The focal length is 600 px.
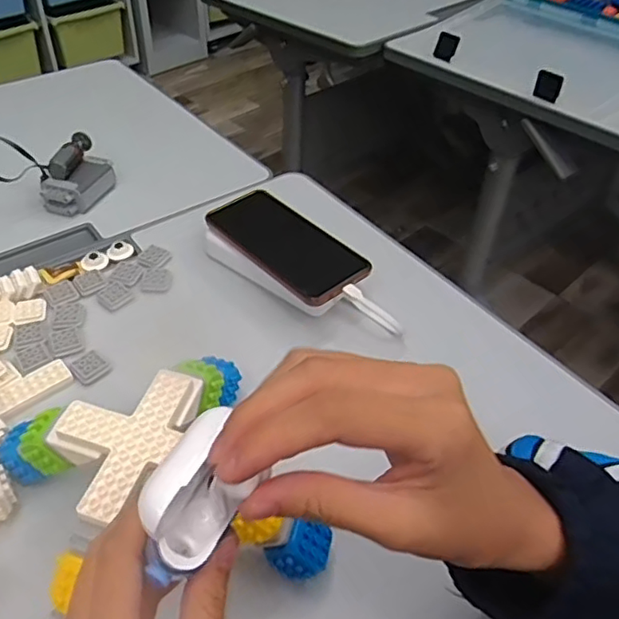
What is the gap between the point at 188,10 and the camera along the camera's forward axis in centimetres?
240.4

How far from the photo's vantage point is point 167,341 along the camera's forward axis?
52.2cm

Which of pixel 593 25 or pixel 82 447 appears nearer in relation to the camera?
pixel 82 447

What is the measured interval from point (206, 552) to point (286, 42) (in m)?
1.138

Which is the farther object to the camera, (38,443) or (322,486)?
(38,443)

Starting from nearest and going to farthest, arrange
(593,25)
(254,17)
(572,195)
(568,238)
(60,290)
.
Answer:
1. (60,290)
2. (593,25)
3. (254,17)
4. (572,195)
5. (568,238)

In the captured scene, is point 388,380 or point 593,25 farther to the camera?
point 593,25

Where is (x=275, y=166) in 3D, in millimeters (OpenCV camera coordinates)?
(-86, -350, 1432)

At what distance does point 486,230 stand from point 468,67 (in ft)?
1.031

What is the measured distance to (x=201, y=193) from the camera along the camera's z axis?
75.3cm

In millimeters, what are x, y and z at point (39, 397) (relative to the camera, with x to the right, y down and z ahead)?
(-216, 70, 463)

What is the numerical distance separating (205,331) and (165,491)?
318 millimetres

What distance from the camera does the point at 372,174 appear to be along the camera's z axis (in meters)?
1.819

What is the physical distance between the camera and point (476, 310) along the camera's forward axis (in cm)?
56.2

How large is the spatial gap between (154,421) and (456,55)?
861 millimetres

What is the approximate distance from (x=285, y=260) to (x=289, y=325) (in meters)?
0.059

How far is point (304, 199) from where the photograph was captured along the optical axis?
2.261ft

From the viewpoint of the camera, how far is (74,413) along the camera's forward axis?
0.360m

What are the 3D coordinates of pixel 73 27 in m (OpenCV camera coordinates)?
(-0.882, -1.054, 2.111)

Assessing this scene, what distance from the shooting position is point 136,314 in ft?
1.768

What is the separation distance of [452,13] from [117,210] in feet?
2.618

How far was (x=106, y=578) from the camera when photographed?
0.222 m

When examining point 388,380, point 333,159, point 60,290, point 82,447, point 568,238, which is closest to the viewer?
point 388,380
